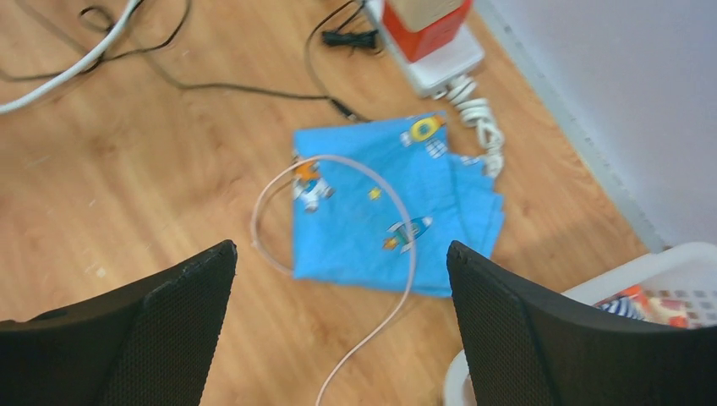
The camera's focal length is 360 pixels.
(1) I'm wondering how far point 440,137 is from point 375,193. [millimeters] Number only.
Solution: 86
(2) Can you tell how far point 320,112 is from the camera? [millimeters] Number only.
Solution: 393
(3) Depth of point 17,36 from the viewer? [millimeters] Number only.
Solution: 382
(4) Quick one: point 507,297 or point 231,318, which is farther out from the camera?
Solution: point 231,318
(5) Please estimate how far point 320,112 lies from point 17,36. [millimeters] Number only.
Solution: 329
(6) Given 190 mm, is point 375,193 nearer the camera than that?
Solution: no
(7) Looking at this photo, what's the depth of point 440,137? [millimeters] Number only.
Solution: 365
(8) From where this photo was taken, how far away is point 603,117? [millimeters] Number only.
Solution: 388
